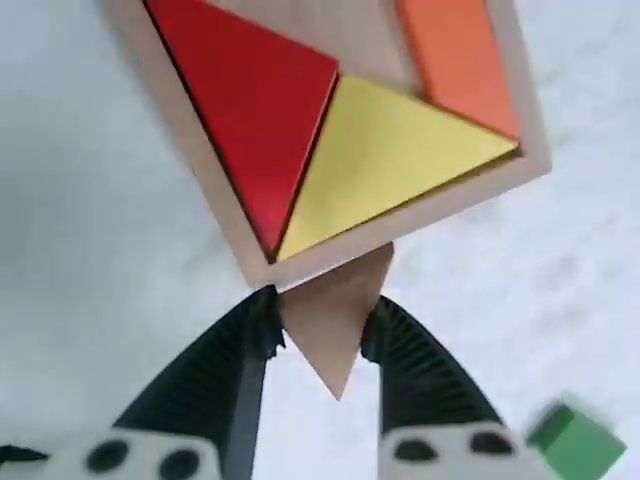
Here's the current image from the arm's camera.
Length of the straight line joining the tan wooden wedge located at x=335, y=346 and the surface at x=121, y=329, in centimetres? 9.3 cm
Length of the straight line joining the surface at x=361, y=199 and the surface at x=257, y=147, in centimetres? 4.0 cm
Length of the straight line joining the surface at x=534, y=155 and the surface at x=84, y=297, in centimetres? 17.4 cm
